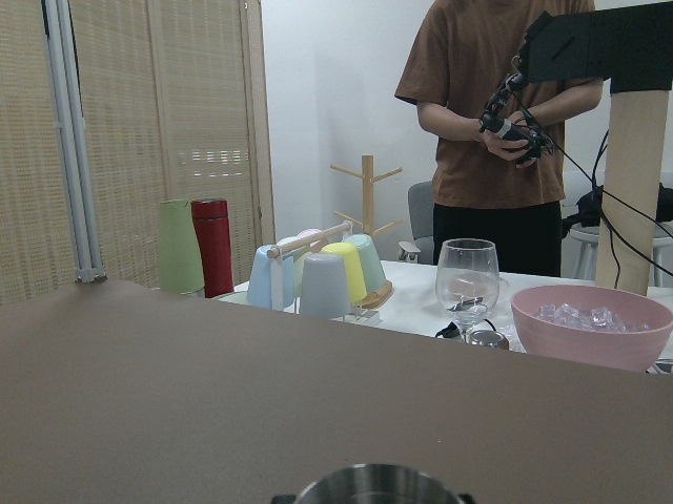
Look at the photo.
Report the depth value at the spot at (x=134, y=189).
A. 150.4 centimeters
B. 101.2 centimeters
A
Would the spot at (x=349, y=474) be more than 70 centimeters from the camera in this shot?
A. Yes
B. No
B
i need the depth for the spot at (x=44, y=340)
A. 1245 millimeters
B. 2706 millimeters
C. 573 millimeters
C
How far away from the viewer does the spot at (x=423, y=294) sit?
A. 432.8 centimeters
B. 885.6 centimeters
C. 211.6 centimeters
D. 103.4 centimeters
D
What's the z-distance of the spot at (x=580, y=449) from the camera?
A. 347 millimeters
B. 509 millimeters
A
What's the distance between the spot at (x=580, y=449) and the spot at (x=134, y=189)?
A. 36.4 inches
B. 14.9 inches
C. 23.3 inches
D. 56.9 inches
D
